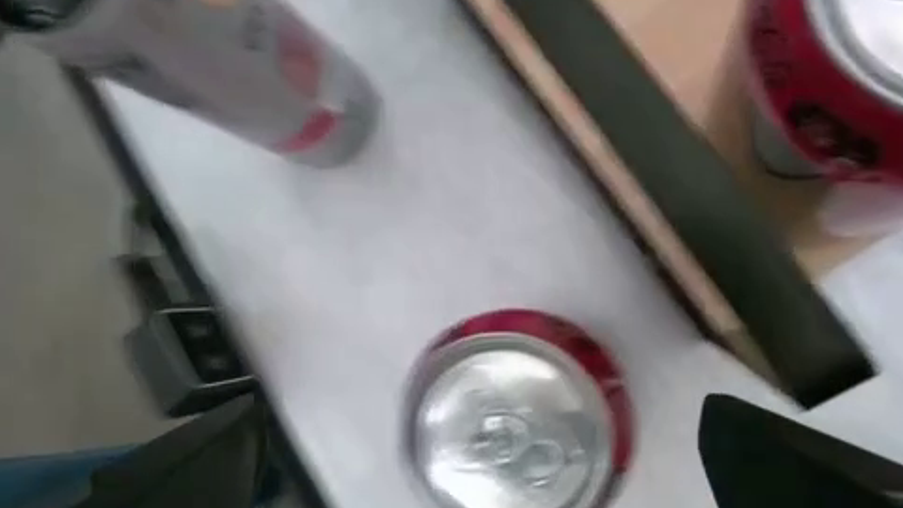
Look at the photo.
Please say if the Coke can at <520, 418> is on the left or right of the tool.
right
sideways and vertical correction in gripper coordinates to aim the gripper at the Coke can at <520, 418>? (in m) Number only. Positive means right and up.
[0.012, -0.021]
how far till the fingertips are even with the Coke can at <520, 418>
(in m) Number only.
0.040
